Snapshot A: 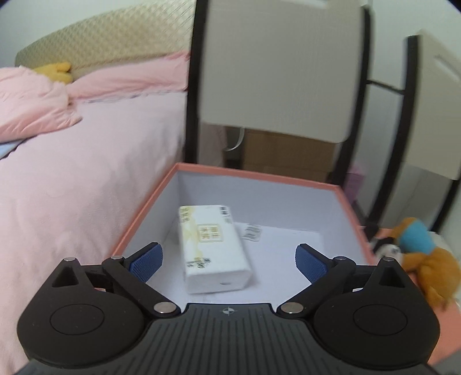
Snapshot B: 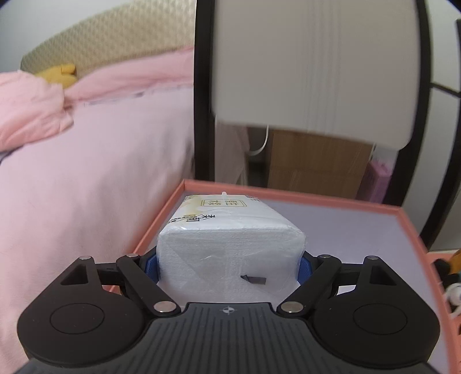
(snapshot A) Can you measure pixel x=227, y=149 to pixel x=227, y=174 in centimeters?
58.2
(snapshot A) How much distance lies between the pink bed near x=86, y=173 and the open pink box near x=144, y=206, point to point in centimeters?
9.1
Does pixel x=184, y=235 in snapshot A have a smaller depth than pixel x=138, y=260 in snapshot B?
no
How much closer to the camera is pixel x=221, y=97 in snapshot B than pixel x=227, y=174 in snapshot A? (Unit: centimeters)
11.9
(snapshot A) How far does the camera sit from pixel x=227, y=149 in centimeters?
93.8
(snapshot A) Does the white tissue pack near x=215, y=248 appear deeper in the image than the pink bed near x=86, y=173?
yes
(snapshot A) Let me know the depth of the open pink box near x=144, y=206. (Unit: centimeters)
27.3
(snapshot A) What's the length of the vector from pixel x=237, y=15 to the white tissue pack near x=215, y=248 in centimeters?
38.8
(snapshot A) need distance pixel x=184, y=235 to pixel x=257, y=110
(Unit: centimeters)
24.9
